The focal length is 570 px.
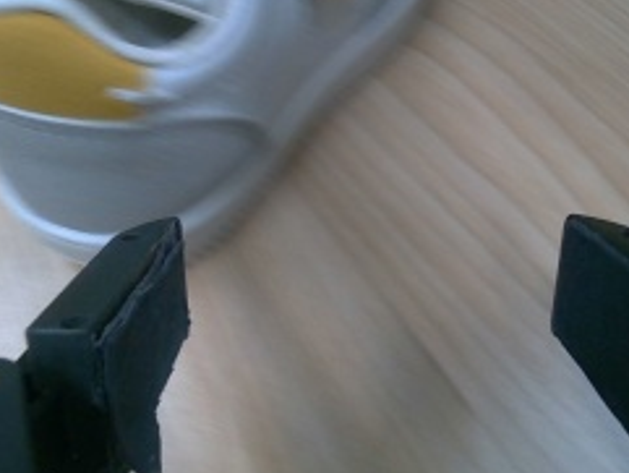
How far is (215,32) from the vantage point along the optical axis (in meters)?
0.124

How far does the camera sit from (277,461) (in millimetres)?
125

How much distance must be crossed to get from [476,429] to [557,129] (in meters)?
0.089

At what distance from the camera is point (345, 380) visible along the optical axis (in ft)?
0.433

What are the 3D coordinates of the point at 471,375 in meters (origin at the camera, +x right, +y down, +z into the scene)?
(0.036, 0.032, 0.133)

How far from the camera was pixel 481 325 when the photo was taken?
138mm

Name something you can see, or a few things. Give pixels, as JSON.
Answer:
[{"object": "loose shoe", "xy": [186, 56]}]

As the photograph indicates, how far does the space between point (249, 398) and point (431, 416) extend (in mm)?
41

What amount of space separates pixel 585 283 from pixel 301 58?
8.8 centimetres

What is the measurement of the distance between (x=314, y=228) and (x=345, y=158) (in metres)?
0.024

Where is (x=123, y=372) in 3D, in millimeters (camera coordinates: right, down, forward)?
(-23, 16, 69)

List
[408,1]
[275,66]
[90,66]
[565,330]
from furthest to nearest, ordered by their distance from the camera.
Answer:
[408,1] > [275,66] > [90,66] > [565,330]

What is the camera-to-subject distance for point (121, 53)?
11.4cm

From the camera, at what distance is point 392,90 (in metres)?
0.168

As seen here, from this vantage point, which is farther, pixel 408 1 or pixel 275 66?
pixel 408 1

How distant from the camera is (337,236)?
0.147 meters

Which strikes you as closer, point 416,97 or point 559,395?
point 559,395

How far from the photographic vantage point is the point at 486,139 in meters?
0.161
